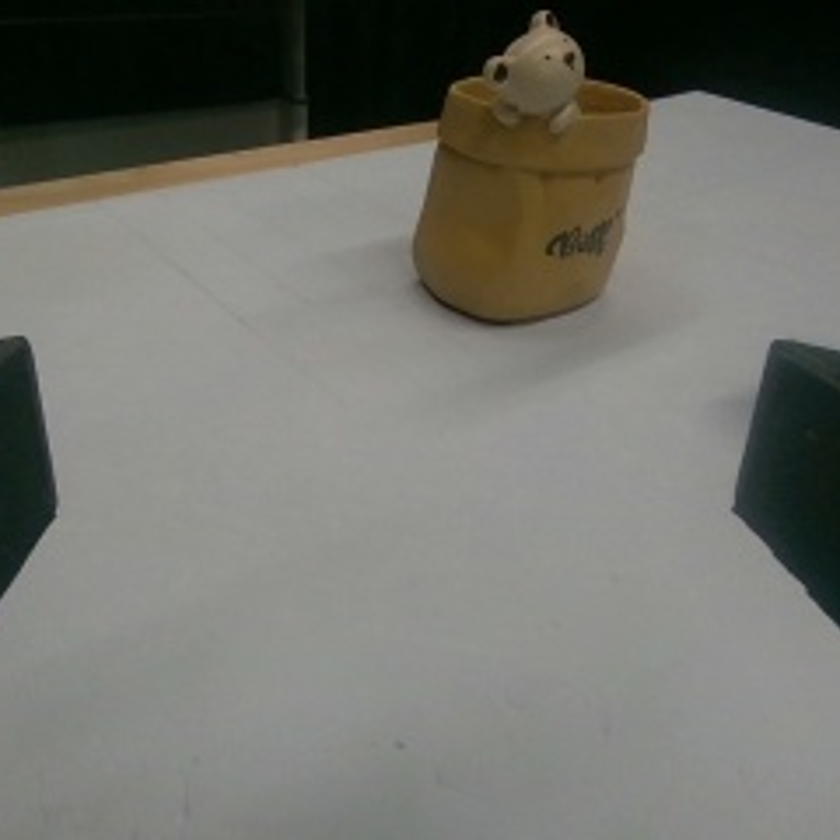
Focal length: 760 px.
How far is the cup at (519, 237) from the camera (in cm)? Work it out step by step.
Actual span: about 7.4 cm
Opposite edges: (500, 324), (545, 119)
Span in the image = sqrt((545 - 500)^2 + (324 - 119)^2) = 210 px
Distance from the camera = focal length * actual span / span in the image = 760 * 7.4 / 210 = 26.8 cm
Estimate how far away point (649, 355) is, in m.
0.283
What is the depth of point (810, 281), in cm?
34.2
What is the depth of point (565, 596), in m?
0.184
